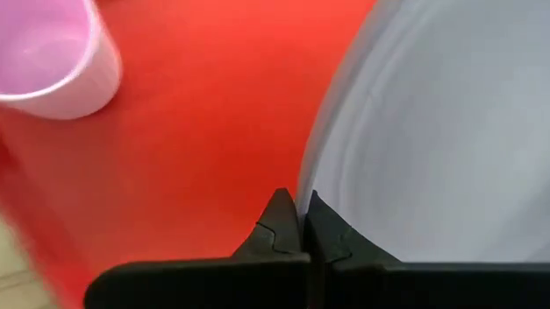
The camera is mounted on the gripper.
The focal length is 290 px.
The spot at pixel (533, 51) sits 11.3 cm from the camera.
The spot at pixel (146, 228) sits 25.0 cm from the camera.
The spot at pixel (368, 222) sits 12.9 cm from the camera.
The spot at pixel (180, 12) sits 26.7 cm from the camera.
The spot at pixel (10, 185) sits 21.2 cm from the camera.
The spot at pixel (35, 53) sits 22.5 cm from the camera.
